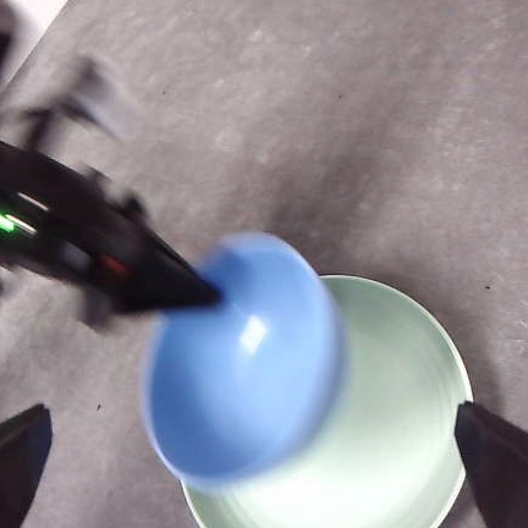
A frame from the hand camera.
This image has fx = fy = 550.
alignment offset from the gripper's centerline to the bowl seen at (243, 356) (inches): left: 0.2; down: 3.6
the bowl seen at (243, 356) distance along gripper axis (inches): 7.8
